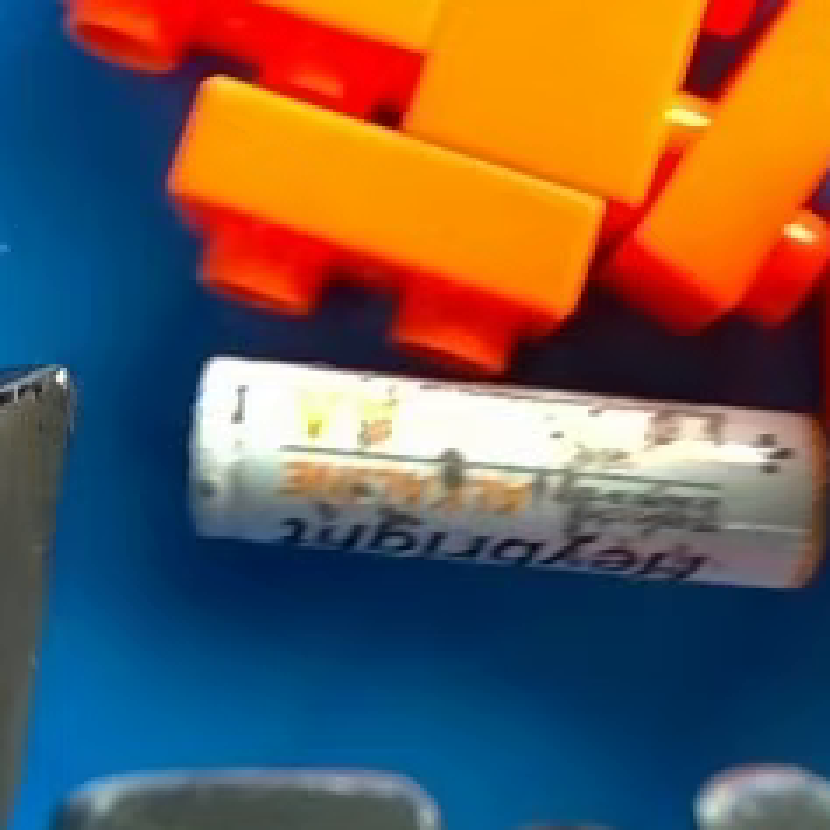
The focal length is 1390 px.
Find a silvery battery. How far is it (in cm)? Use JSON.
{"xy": [316, 460], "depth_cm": 9.7}
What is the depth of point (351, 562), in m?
0.110
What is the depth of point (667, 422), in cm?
10.1
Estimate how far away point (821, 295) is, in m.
0.115
